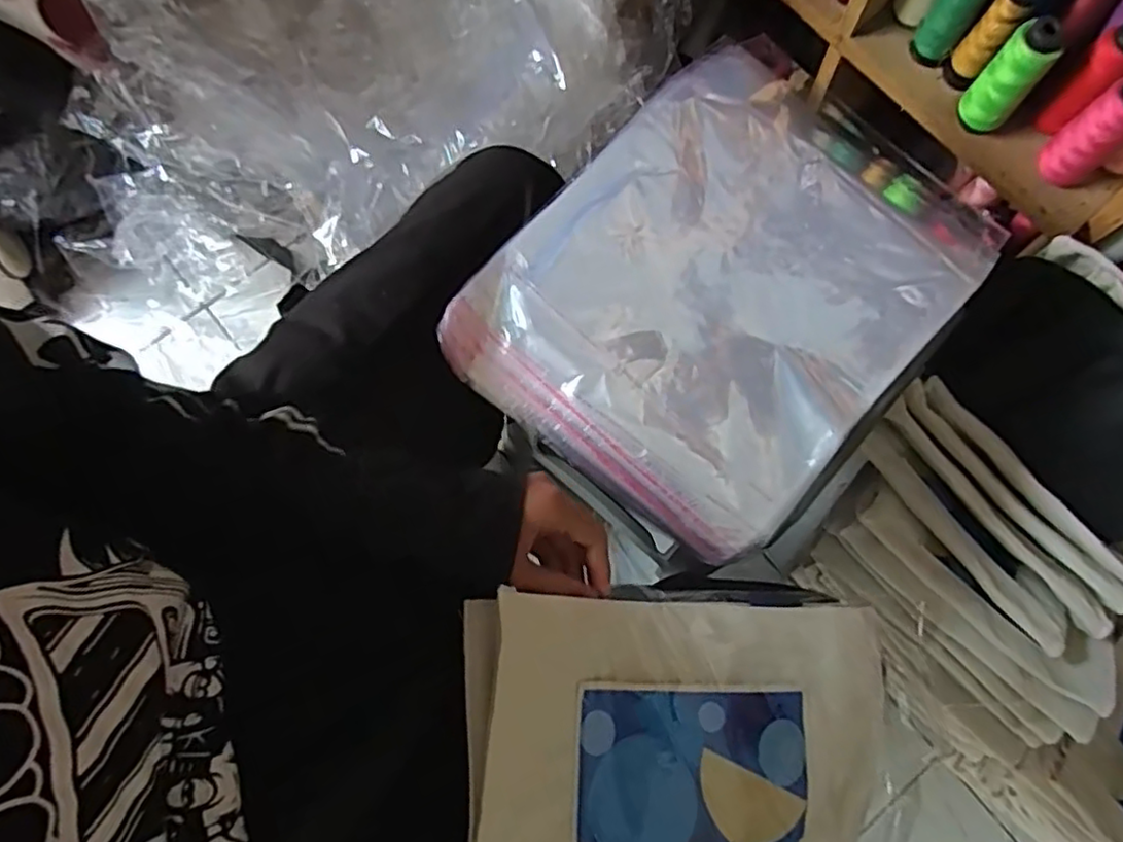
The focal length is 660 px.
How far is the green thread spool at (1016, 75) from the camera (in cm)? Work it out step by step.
Endpoints: (1057, 20), (966, 130)
Real span ≈ 14.0 cm
Span in the image = √((1057 − 966)² + (130 − 20)²) = 143 px
Distance = focal length × real span / span in the image = 660 × 14.0 / 143 = 64.6 cm
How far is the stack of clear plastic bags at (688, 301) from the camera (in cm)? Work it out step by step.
Endpoints: (853, 114), (567, 460)
Real span ≈ 34.6 cm
Span in the image = √((853 − 567)² + (460 − 114)²) = 449 px
Distance = focal length × real span / span in the image = 660 × 34.6 / 449 = 50.9 cm
